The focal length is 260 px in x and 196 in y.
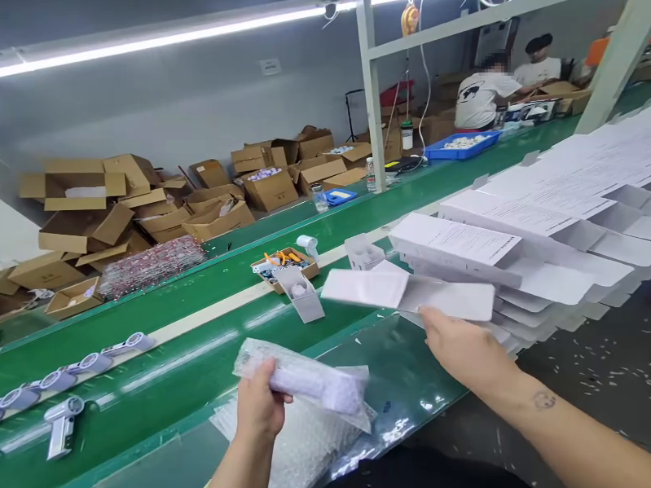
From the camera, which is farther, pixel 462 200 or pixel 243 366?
pixel 462 200

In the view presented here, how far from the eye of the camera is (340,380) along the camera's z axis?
13.94 inches

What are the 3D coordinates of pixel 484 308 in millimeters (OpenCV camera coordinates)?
(212, 117, 372)

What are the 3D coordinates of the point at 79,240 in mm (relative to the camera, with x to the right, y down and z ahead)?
(-2426, -53, 2241)

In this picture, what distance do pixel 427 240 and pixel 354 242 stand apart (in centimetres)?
36.3

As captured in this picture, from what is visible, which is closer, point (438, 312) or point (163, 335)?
point (438, 312)

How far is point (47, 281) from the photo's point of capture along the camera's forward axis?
102.94 inches

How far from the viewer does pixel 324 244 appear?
5.245 ft

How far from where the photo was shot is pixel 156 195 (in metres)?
2.52

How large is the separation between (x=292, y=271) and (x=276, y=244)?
1.936 feet

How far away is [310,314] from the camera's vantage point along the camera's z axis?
0.74 meters

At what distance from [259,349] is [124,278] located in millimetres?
993

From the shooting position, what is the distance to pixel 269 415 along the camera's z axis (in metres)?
0.33

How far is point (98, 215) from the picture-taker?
2.45 meters

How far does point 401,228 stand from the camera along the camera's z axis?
0.47m

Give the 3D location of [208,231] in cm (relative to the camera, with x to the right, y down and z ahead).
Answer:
(-104.1, -15.2, 217.6)

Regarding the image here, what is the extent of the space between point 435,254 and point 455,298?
9.2 centimetres

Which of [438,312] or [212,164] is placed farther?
[212,164]

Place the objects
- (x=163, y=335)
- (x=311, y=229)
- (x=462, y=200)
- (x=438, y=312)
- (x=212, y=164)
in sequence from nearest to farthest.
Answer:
(x=438, y=312) < (x=462, y=200) < (x=163, y=335) < (x=311, y=229) < (x=212, y=164)

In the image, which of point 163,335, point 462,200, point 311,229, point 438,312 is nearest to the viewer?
point 438,312

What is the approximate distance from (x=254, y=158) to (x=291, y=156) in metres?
0.88

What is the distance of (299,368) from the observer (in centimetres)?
36.7

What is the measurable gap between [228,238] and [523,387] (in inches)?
50.78
